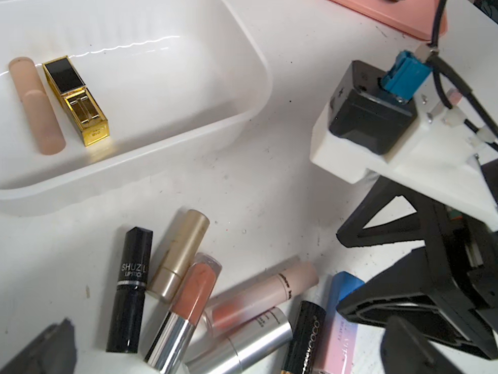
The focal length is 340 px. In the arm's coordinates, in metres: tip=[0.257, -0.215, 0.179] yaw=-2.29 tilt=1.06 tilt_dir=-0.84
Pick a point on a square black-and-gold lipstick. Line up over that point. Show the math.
Square black-and-gold lipstick: pixel (74, 97)
Going straight down, the gripper lands at: (179, 363)
Offset right in the picture ≈ -0.104 m
Offset up in the picture ≈ 0.178 m
Picture right, in the arm's axes = (cos(yaw), sin(yaw)) = (cos(-2.29), sin(-2.29)) = (-0.659, -0.752)
Picture up, in the arm's axes = (-sin(yaw), cos(yaw)) = (0.752, -0.659)
Move = offset right * picture right + offset up * picture up = -0.104 * (-0.659, -0.752) + 0.178 * (0.752, -0.659) = (0.202, -0.039) m
Goal = tip + move = (0.257, -0.215) + (0.202, -0.039) = (0.459, -0.254) m
Length of the move = sqrt(0.202^2 + (-0.039)^2) = 0.206 m
Already lined up (within 0.02 m)? 0.206 >= 0.02, so no
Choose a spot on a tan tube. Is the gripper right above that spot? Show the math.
Tan tube: pixel (40, 116)
Going straight down, the gripper lands at: (179, 363)
Offset right in the picture ≈ -0.126 m
Offset up in the picture ≈ 0.159 m
Picture right, in the arm's axes = (cos(yaw), sin(yaw)) = (cos(-2.29), sin(-2.29)) = (-0.659, -0.752)
Picture up, in the arm's axes = (-sin(yaw), cos(yaw)) = (0.752, -0.659)
Move = offset right * picture right + offset up * picture up = -0.126 * (-0.659, -0.752) + 0.159 * (0.752, -0.659) = (0.203, -0.010) m
Goal = tip + move = (0.257, -0.215) + (0.203, -0.010) = (0.460, -0.225) m
Length of the move = sqrt(0.203^2 + (-0.010)^2) = 0.203 m
Lined up (within 0.02 m)? 0.203 >= 0.02, so no
